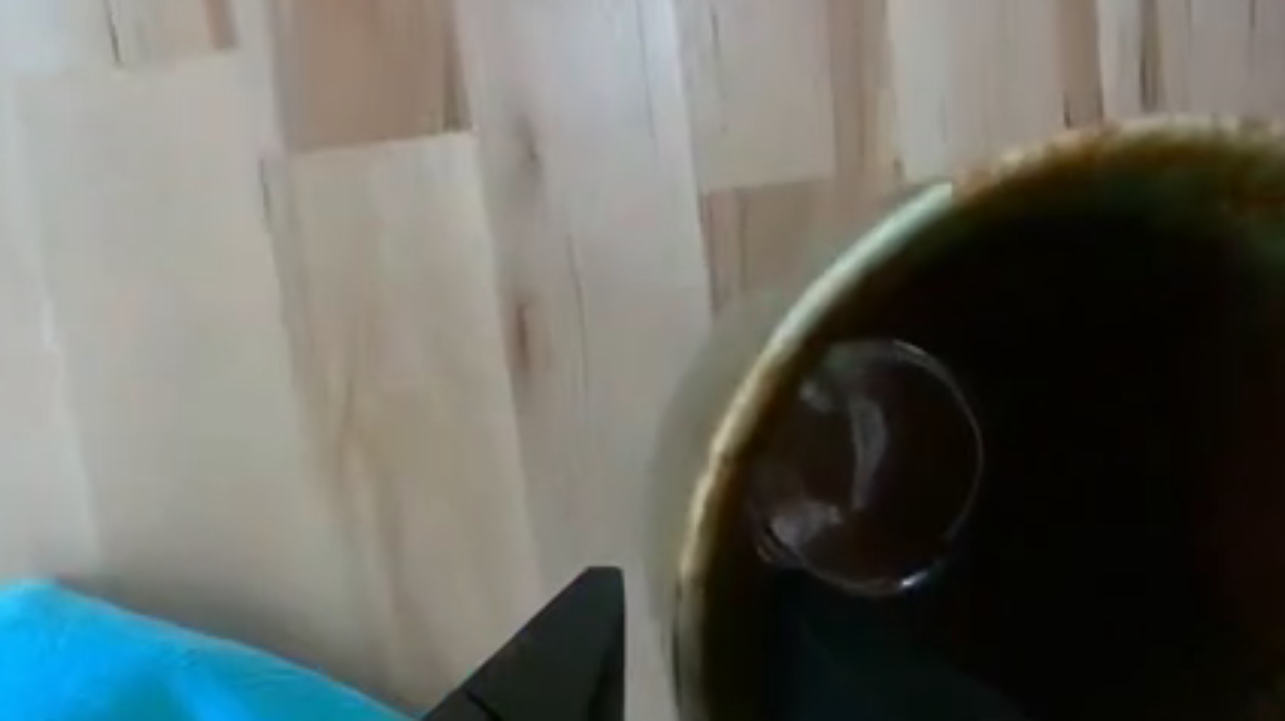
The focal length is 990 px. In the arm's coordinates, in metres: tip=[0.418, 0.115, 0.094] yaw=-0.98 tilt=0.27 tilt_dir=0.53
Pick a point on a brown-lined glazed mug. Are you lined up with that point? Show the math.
Brown-lined glazed mug: at (1256, 346)
Where the gripper would land: (710, 619)
Gap right in the picture ~ 0.076 m
Gap up in the picture ~ 0.030 m
Picture right, in the arm's axes = (cos(yaw), sin(yaw)) = (cos(-0.98), sin(-0.98)) = (0.557, -0.830)
Picture up, in the arm's axes = (-sin(yaw), cos(yaw)) = (0.830, 0.557)
Move = gap right * picture right + gap up * picture up = 0.076 * (0.557, -0.830) + 0.030 * (0.830, 0.557) = (0.067, -0.046) m
Target = tip + move = (0.418, 0.115) + (0.067, -0.046) = (0.485, 0.069) m
Distance to move = sqrt(0.067**2 + (-0.046)**2) = 0.081 m
Lined up (within 0.02 m)? 0.081 >= 0.02, so no
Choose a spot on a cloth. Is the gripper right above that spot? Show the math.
Cloth: at (16, 698)
Where the gripper would land: (710, 619)
Gap right in the picture ~ -0.119 m
Gap up in the picture ~ -0.031 m
Picture right, in the arm's axes = (cos(yaw), sin(yaw)) = (cos(-0.98), sin(-0.98)) = (0.557, -0.830)
Picture up, in the arm's axes = (-sin(yaw), cos(yaw)) = (0.830, 0.557)
Move = gap right * picture right + gap up * picture up = -0.119 * (0.557, -0.830) + (-0.031) * (0.830, 0.557) = (-0.092, 0.082) m
Target = tip + move = (0.418, 0.115) + (-0.092, 0.082) = (0.326, 0.197) m
Distance to move = sqrt((-0.092)**2 + 0.082**2) = 0.123 m
Lined up (within 0.02 m)? 0.123 >= 0.02, so no
